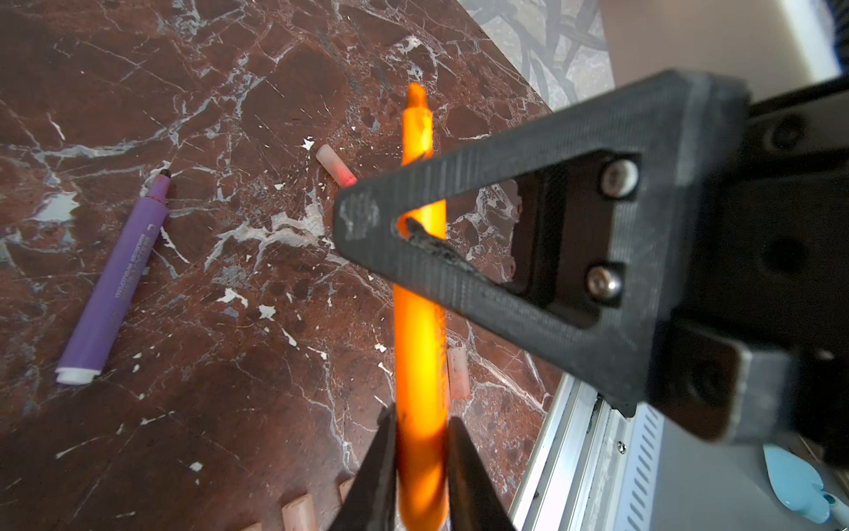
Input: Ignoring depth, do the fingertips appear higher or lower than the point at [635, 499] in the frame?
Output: higher
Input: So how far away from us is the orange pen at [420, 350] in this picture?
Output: 8.2 cm
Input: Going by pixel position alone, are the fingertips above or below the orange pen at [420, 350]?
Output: below
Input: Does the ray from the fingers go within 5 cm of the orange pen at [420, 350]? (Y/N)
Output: Y
